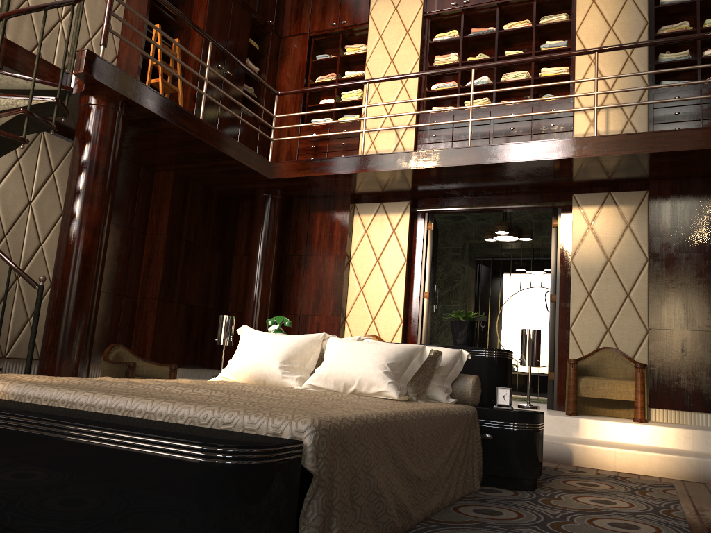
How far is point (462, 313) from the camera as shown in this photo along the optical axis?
3.36 m

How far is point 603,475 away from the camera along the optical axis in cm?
353

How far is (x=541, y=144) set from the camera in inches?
189

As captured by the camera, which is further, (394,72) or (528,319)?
(528,319)

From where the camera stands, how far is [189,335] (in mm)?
5997

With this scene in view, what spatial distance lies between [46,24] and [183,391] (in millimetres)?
4074

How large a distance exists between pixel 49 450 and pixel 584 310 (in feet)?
14.9

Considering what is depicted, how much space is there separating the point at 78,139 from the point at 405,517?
3446mm

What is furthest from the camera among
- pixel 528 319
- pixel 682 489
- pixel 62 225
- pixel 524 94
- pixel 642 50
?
pixel 528 319

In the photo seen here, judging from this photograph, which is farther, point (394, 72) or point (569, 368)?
point (394, 72)

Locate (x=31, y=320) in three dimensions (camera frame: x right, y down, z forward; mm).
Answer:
(-2480, 417, 4715)

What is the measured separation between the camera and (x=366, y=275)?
6045mm

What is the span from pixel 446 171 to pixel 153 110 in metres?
2.39

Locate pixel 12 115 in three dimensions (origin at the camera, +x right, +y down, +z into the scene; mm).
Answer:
(-2014, -886, 3612)

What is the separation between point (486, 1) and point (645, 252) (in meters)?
2.93

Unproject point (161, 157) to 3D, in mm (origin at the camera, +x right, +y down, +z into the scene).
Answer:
(-1717, -962, 5448)

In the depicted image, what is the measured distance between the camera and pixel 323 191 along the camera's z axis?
6123 mm

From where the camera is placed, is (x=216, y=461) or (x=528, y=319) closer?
(x=216, y=461)

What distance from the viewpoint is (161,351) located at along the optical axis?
18.5 feet

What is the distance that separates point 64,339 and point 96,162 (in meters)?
1.18

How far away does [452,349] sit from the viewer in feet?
10.1

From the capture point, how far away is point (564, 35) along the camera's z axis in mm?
6037

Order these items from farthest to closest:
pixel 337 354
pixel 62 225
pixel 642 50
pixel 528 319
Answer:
pixel 528 319 > pixel 642 50 > pixel 62 225 > pixel 337 354
